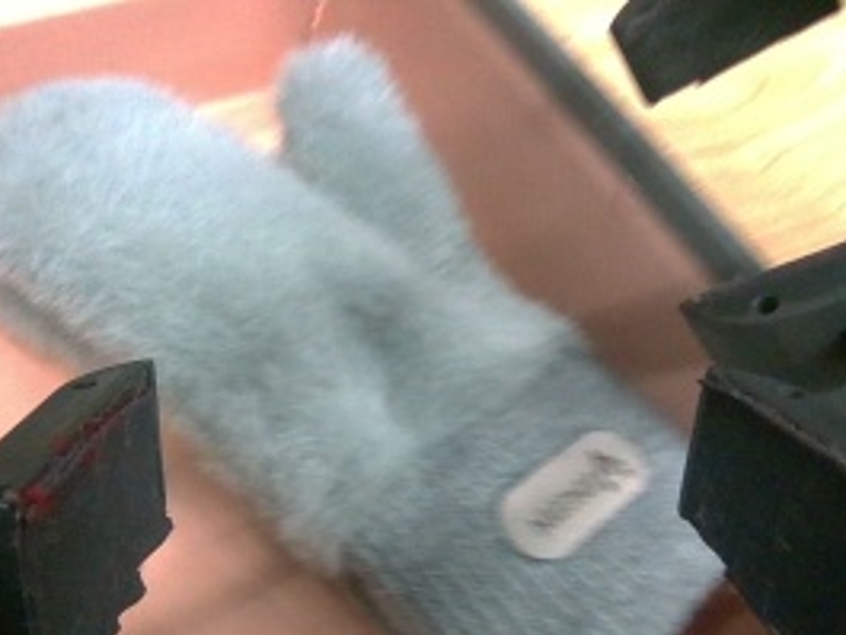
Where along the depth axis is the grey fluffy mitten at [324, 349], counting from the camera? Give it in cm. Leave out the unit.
14.8
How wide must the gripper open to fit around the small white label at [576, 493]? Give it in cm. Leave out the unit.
1.6
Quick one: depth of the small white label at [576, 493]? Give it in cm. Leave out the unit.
14.2
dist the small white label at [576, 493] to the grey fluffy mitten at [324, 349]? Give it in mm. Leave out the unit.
60
